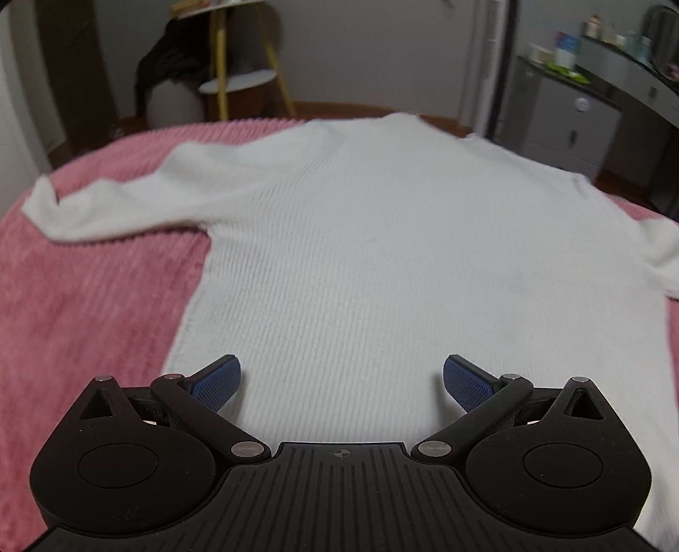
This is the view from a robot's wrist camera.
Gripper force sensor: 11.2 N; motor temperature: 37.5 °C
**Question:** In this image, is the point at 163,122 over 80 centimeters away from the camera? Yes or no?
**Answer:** yes

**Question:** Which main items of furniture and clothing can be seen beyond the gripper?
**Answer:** a white top, a bed, a grey cabinet, a yellow-legged stand

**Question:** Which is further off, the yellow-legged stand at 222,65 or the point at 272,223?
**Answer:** yellow-legged stand at 222,65

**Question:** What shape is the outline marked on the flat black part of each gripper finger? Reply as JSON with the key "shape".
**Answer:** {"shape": "oval"}

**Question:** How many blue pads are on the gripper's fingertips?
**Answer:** two

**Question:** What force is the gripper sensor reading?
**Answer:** 11.2 N

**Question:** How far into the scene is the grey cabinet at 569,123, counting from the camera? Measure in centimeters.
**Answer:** 88.4

